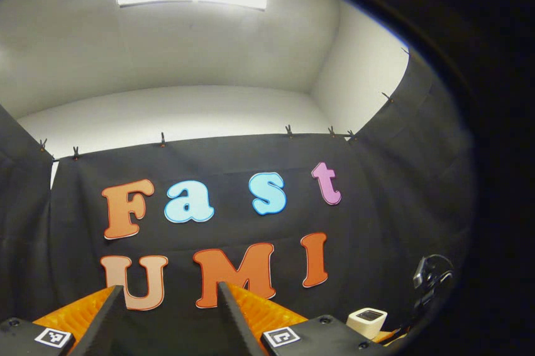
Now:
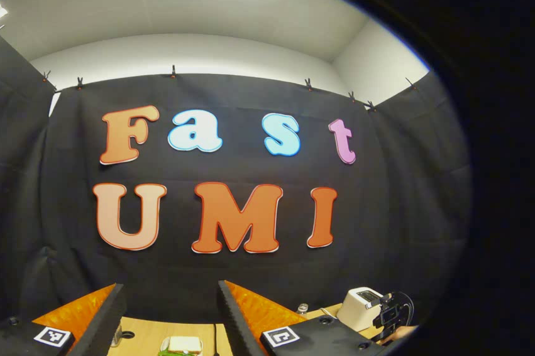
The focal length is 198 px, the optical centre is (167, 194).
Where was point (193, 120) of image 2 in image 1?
[185, 191]
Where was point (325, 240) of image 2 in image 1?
[320, 278]
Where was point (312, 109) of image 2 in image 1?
[295, 159]
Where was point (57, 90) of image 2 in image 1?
[55, 159]
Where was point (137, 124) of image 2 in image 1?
[134, 199]
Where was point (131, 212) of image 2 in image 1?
[137, 279]
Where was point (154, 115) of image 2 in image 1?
[149, 189]
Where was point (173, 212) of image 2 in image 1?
[175, 278]
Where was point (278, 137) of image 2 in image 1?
[265, 197]
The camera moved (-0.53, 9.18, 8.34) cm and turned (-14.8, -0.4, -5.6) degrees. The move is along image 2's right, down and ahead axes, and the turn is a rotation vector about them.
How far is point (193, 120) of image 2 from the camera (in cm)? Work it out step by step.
In image 1: (185, 191)
Lens distortion: too large to triangulate
Depth: about 61.8 cm
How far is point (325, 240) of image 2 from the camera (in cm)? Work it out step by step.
In image 1: (320, 278)
Lens distortion: too large to triangulate
Depth: about 53.6 cm
